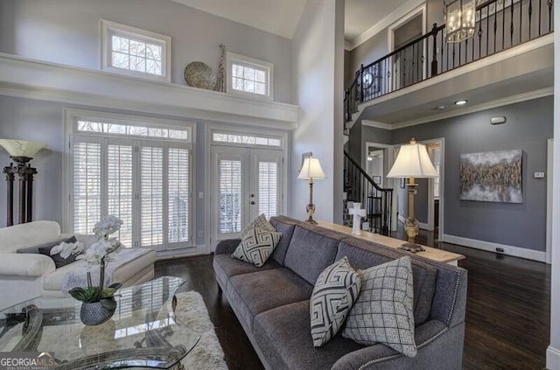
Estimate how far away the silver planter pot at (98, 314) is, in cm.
153.1
